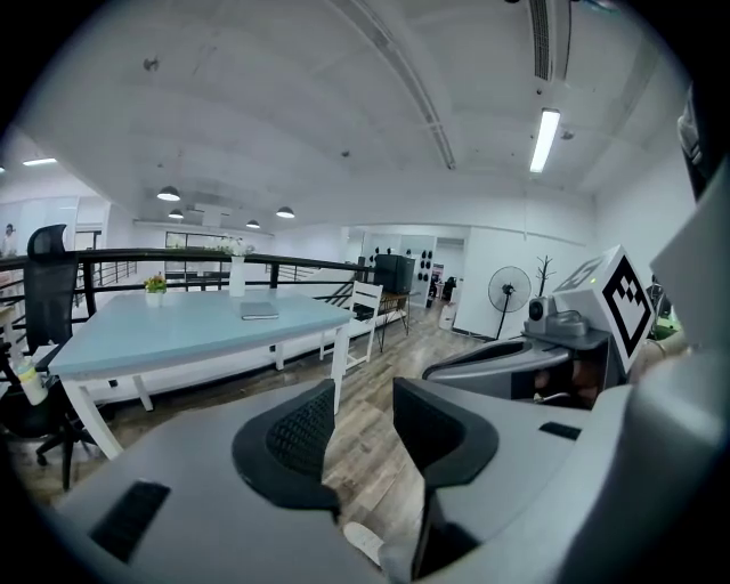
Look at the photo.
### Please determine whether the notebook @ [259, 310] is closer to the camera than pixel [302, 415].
No.

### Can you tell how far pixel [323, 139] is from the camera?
Roughly 9.5 ft.

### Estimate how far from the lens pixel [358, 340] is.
About 7.6 ft.

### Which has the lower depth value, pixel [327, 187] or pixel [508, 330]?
Pixel [508, 330] is closest.

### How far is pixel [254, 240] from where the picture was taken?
The camera is 20.3 ft from pixel [254, 240].

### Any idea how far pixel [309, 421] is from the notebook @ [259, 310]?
Straight line: 2.5 ft.

